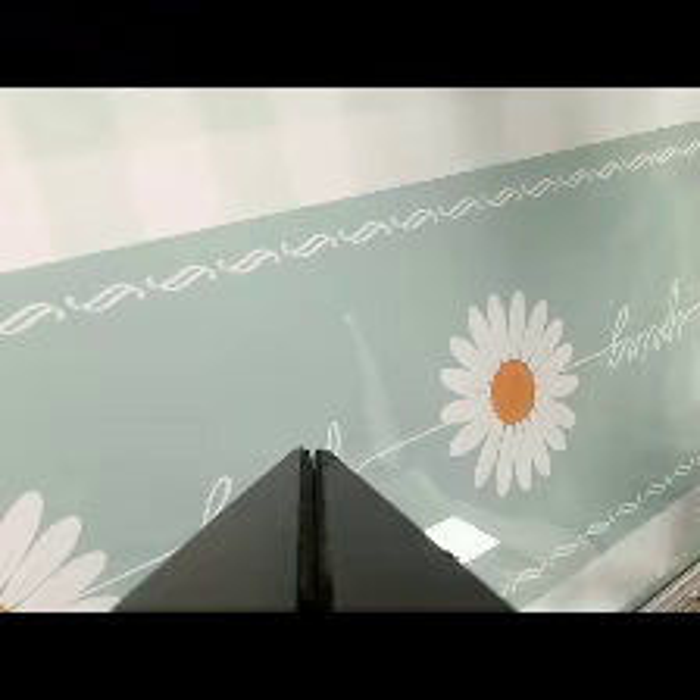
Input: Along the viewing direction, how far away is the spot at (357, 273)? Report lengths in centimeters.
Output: About 37.5 cm from the camera.
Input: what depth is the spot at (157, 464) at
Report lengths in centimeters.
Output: 31.9 cm.
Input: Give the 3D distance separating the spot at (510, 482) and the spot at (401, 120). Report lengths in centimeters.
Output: It's about 21.6 cm.
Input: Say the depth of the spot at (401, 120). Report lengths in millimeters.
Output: About 388 mm.
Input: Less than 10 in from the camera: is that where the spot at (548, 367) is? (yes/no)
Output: No.
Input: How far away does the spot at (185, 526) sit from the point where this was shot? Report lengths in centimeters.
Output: The camera is 32.7 cm from the spot at (185, 526).
